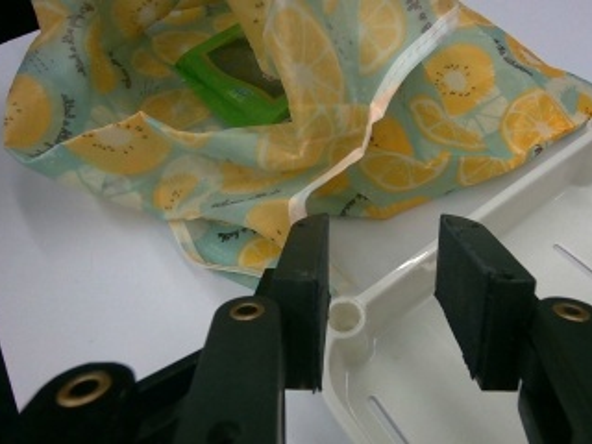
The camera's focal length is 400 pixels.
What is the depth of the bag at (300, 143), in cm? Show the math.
Physical size ≈ 29.7 cm
Edges: (6, 143), (550, 143)
Size in pixels = 550 − 6 = 544 px
Depth = focal length × physical size ÷ size in pixels = 400 × 29.7 ÷ 544 = 21.8 cm
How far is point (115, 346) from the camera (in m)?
0.189
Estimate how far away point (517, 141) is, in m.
0.222
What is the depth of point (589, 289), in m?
0.188
